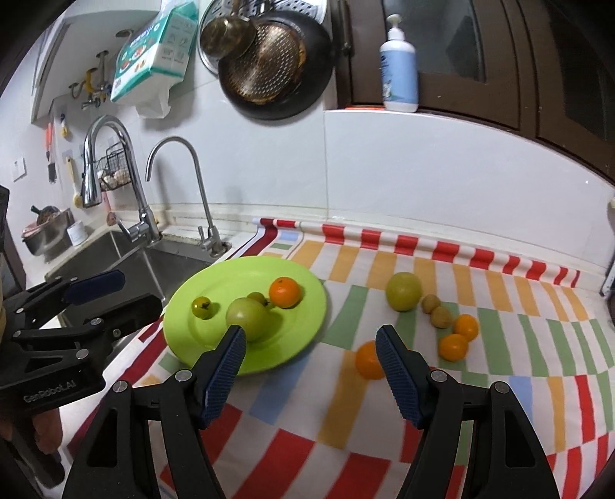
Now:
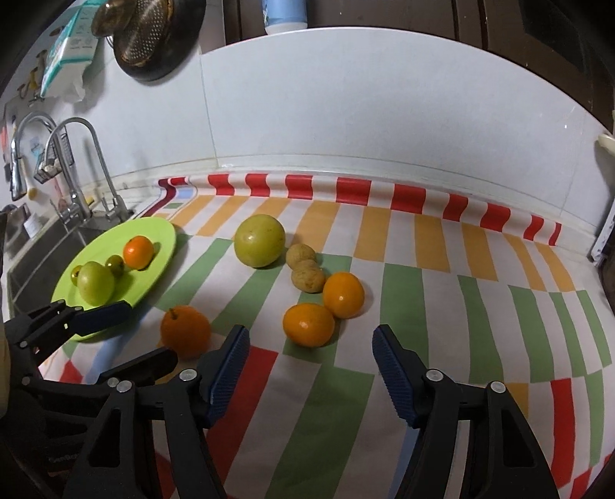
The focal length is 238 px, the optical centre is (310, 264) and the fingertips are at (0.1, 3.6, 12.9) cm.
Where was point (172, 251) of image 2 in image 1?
[324, 294]
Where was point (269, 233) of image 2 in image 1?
[414, 286]
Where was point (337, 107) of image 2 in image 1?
[442, 185]
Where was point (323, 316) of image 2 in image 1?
[465, 341]
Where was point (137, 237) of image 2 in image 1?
[285, 279]
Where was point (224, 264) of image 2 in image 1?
[371, 307]
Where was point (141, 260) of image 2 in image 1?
[291, 300]
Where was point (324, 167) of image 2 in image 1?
[425, 231]
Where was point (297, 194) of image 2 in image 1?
[402, 250]
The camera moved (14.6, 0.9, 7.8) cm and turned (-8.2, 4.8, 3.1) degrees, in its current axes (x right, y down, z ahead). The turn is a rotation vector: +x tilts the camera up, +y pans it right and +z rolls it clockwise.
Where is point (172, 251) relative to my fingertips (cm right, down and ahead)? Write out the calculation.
Same point in image 1: (324, 294)
Lens distortion: too large to triangulate
Depth by eye: about 22.8 cm
Right of the camera: about -15.2 cm
Down from the camera: about -1.4 cm
From the fingertips = (right, down, depth) - fingertips = (-15.2, -1.4, 22.8) - (0.1, 3.6, 12.9) = (-15.3, -5.0, 9.9) cm
Would closing now pinch that exact spot? no
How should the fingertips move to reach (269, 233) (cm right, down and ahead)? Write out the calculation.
Same point in image 1: (414, 286)
Lens distortion: too large to triangulate
Depth by eye: about 20.6 cm
Right of the camera: about -3.7 cm
Down from the camera: about -2.7 cm
From the fingertips = (right, down, depth) - fingertips = (-3.7, -2.7, 20.6) - (0.1, 3.6, 12.9) = (-3.8, -6.3, 7.7) cm
Would closing now pinch that exact spot? no
